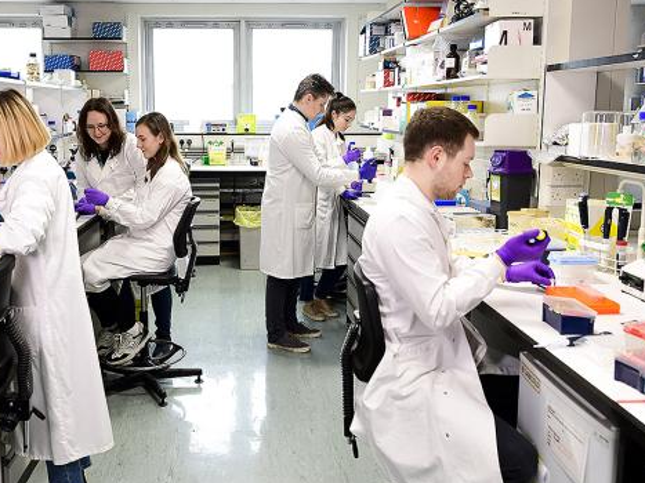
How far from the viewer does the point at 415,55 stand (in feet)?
15.1

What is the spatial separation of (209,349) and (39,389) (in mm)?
1850

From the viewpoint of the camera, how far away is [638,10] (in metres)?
3.57

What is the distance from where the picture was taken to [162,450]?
2.73 m

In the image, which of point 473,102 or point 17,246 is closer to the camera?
point 17,246

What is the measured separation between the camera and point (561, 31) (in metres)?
3.34

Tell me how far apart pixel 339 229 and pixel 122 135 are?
1.56 m

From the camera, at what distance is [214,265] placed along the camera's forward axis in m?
6.01

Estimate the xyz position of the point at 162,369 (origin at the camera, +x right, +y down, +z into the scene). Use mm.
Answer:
(-815, 649, 3323)

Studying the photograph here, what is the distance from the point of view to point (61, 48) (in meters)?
6.91

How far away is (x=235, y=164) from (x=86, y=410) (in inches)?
187

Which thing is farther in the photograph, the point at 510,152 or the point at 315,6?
the point at 315,6

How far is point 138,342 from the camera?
11.0 feet

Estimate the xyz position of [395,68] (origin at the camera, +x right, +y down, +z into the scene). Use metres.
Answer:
(0.59, -1.42, 5.41)

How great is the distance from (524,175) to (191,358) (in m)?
2.04

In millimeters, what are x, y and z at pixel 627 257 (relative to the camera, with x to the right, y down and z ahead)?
(1099, 54, 2527)

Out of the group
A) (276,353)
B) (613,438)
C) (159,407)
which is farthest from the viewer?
(276,353)

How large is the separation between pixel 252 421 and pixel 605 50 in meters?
2.46

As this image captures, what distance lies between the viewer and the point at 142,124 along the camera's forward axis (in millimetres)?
3193

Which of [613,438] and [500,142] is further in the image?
[500,142]

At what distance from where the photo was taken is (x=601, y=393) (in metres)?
1.46

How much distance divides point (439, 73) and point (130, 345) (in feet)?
7.93

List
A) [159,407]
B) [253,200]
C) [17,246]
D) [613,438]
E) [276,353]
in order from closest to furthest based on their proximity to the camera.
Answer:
[613,438]
[17,246]
[159,407]
[276,353]
[253,200]
